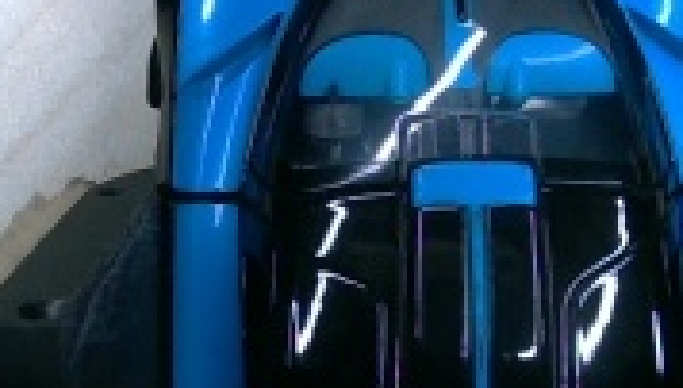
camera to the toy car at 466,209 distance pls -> Approximately 2.9 in
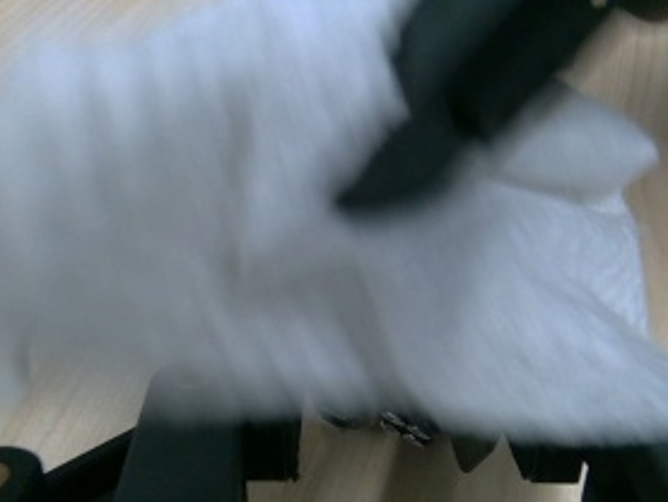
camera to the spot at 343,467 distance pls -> Approximately 4.6 in
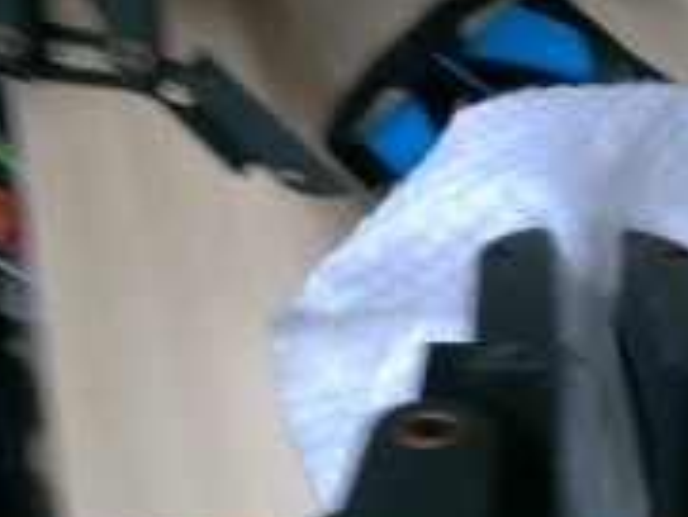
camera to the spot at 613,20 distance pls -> Approximately 8.5 in
